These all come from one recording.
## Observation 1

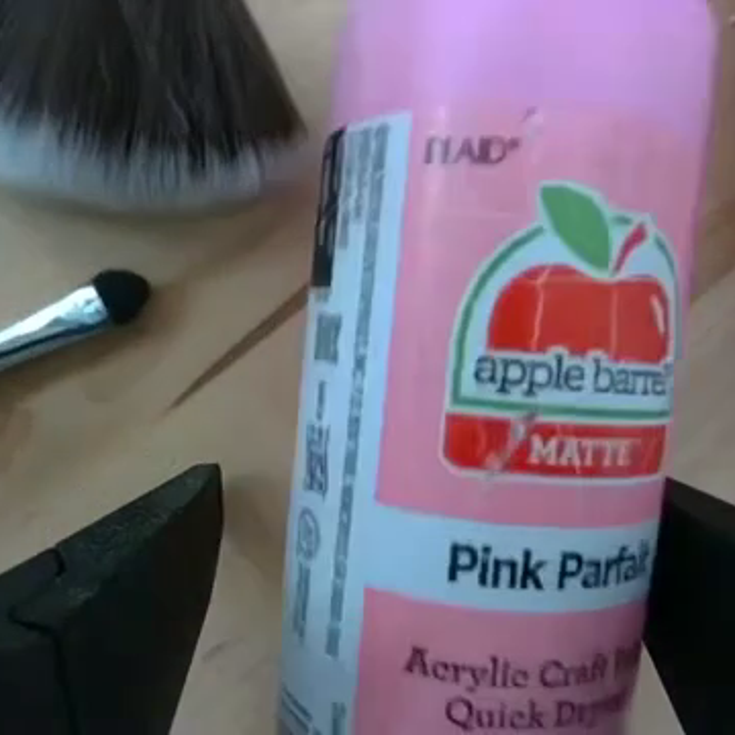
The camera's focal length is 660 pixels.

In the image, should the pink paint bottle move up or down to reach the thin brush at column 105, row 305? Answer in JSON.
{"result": "down"}
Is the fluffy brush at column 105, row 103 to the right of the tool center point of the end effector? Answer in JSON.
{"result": false}
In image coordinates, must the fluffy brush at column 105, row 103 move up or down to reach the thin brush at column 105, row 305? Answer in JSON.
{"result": "down"}
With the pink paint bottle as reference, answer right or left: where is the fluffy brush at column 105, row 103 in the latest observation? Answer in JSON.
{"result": "left"}
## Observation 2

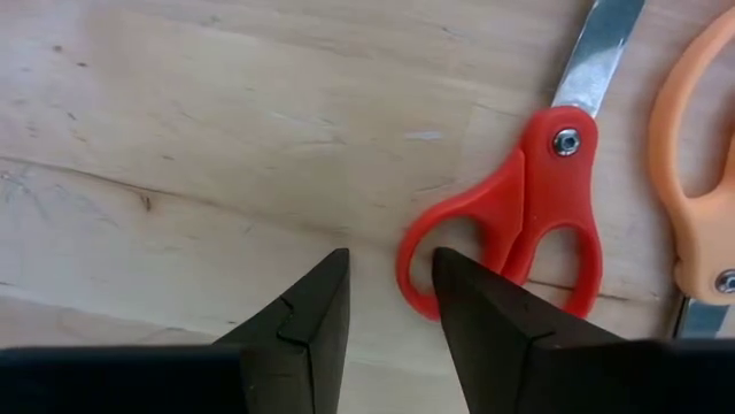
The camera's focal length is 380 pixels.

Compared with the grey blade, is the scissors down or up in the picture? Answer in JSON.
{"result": "down"}
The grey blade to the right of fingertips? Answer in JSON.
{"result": true}
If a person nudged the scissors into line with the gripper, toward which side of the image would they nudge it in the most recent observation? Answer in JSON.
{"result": "left"}
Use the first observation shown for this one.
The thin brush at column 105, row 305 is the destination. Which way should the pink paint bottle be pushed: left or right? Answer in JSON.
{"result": "left"}
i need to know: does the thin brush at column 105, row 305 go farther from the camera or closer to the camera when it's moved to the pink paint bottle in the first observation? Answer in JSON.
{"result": "closer"}
